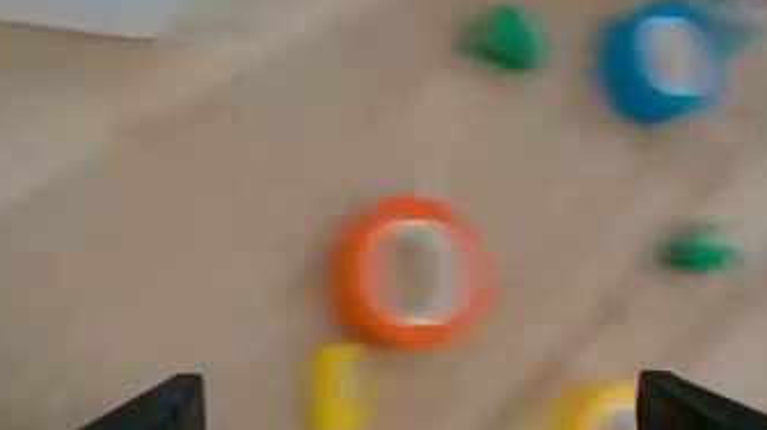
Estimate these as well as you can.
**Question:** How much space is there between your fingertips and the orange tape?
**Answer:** Roughly 200 mm.

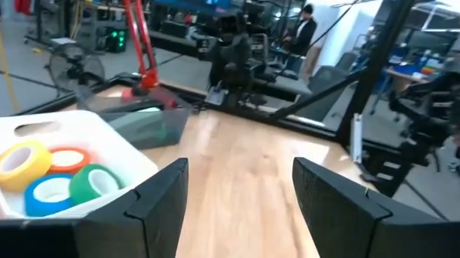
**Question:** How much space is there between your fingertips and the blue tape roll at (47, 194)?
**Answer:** Roughly 296 mm.

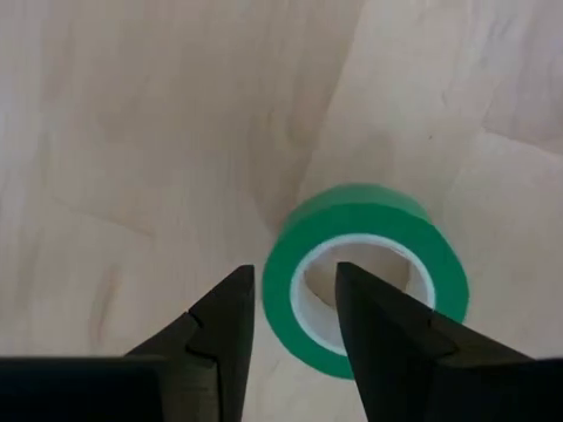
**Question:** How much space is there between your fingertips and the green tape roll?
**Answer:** Roughly 27 mm.

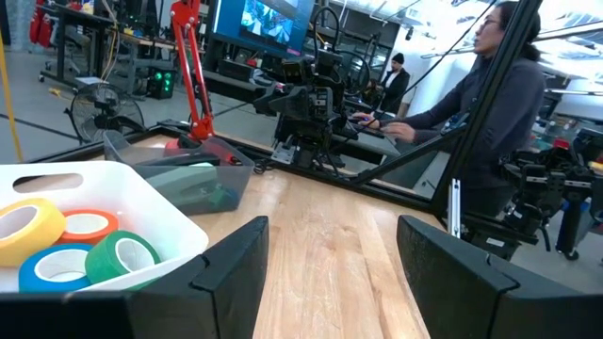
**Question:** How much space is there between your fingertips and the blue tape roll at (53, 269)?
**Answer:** Roughly 287 mm.

